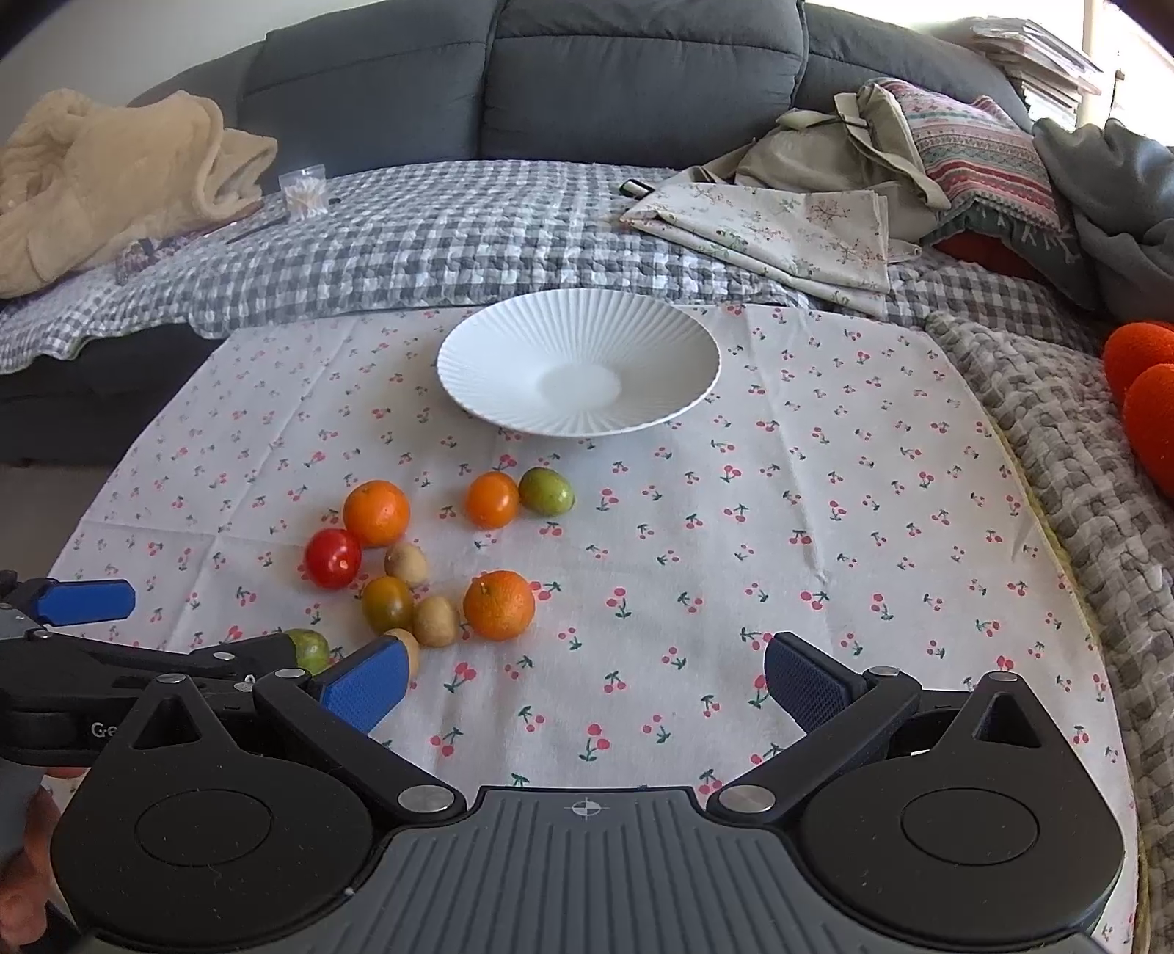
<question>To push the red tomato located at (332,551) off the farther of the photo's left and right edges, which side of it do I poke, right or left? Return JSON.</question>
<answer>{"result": "left"}</answer>
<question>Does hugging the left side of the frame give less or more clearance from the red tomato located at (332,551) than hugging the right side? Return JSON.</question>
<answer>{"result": "less"}</answer>
